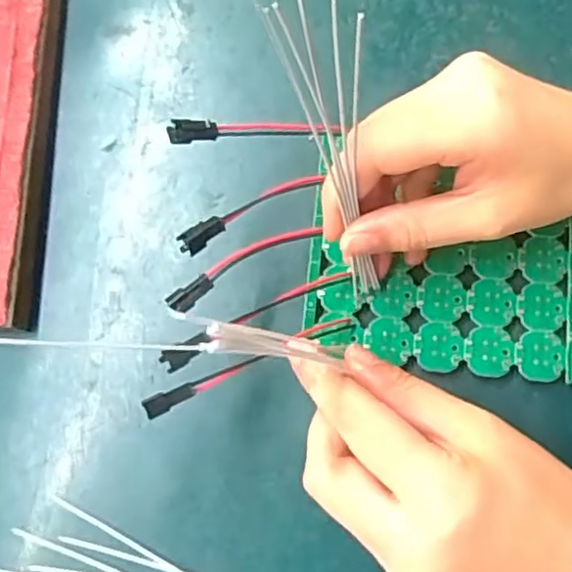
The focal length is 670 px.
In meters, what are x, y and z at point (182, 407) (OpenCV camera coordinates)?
(-0.045, 0.054, 0.301)

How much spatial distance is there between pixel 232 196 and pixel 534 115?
0.147 meters

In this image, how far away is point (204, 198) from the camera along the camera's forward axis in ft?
1.059

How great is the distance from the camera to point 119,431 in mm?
301

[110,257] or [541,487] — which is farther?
[110,257]

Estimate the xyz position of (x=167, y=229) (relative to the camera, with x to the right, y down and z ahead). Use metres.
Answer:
(-0.055, -0.026, 0.321)

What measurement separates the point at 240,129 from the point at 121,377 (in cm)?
12.1

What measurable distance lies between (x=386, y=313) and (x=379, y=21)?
0.151 meters

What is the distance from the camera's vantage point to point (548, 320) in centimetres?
29.0

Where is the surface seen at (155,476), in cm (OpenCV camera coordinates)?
(-5.5, 8.2, 29.5)

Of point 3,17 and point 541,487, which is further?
point 3,17

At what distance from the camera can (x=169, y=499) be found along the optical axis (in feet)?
0.962

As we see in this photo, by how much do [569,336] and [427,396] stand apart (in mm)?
81

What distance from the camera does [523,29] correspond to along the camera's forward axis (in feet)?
1.081

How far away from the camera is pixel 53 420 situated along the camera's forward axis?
0.303 meters

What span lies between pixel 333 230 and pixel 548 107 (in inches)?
3.58

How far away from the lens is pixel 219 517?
29.0 cm

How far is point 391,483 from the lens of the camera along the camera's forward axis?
0.225m

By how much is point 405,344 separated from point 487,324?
3.8cm

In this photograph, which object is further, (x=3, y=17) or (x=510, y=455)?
(x=3, y=17)

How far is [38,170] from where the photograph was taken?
31.8cm
